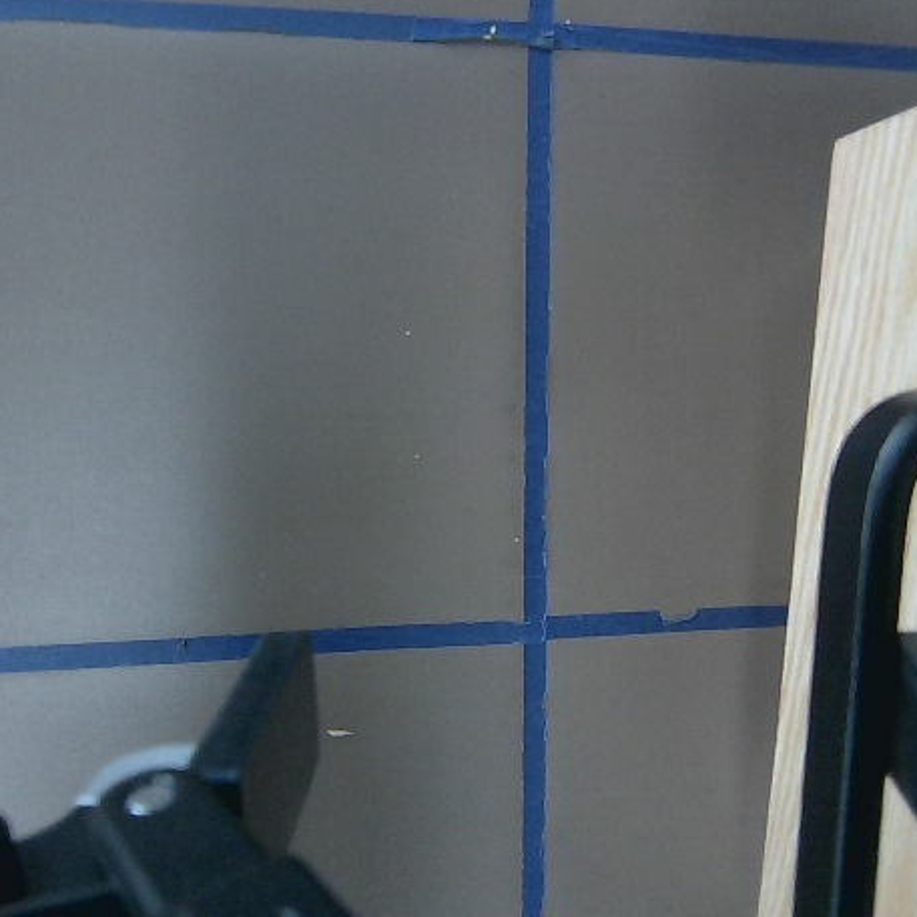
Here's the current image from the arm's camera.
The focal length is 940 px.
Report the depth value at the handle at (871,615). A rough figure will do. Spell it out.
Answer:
five inches
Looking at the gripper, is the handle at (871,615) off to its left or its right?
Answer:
right
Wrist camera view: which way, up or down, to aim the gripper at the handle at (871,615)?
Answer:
up
